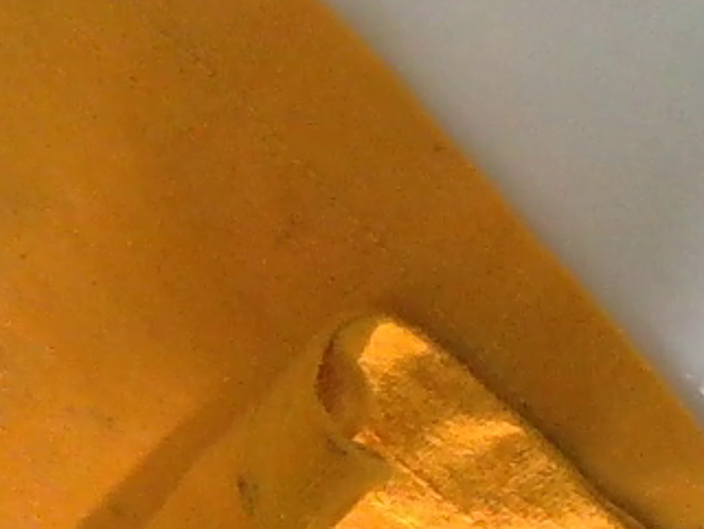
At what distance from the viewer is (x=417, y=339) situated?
0.311ft

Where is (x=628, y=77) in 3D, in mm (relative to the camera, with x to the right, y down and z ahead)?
(27, -18, 86)

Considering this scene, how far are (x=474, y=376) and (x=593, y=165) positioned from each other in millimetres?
26

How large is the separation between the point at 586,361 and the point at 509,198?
0.019m

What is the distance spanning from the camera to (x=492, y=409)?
97 mm

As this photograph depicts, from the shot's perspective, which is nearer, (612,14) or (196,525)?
(612,14)

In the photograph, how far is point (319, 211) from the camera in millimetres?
94

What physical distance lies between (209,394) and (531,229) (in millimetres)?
43

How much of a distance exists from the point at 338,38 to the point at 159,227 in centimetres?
3.0

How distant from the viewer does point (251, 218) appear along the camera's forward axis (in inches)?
3.77

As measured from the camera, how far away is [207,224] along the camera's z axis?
97 mm

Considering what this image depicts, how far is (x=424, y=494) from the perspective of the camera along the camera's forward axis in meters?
0.102

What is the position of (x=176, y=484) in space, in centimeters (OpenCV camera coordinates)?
(-2.3, 2.9, 11.2)

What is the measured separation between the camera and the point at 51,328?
0.348 feet

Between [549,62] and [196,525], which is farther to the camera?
[196,525]

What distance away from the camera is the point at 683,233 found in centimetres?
9.2

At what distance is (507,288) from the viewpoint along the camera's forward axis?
94mm

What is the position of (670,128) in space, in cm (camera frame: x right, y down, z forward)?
(3.1, -1.3, 8.8)

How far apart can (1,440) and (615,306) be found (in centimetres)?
8.1

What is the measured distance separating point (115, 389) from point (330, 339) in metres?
0.031
